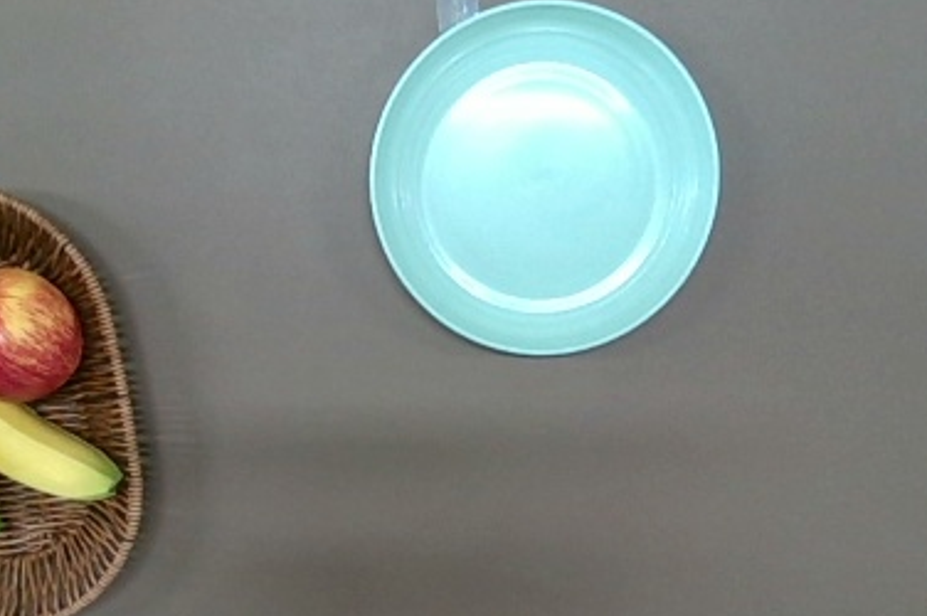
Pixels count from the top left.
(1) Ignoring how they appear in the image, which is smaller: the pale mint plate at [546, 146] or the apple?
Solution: the apple
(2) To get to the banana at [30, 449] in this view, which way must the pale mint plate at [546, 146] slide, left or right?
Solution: left
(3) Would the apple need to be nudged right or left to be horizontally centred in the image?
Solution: right
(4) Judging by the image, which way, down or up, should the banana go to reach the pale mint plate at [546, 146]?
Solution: up
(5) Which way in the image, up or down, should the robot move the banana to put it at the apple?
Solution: up
